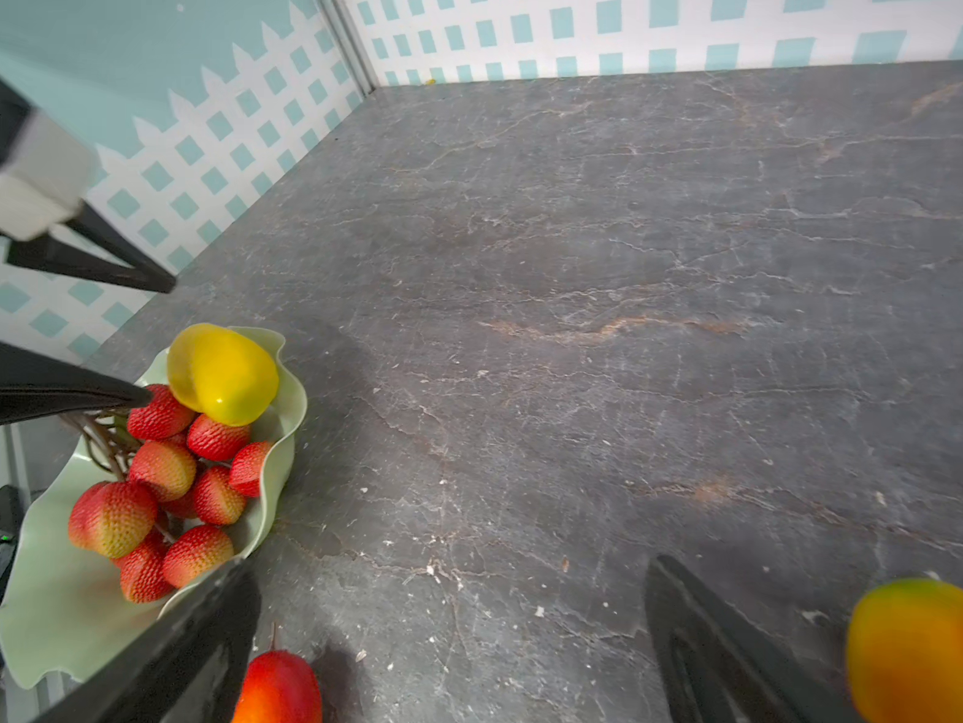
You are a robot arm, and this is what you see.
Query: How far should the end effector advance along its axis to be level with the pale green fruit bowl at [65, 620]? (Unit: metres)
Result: about 0.098 metres
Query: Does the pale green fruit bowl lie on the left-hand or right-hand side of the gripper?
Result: left
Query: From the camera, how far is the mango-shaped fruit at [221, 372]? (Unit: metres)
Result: about 0.243 metres
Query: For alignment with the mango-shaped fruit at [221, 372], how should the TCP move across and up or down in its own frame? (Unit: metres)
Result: left 0.132 metres and down 0.032 metres
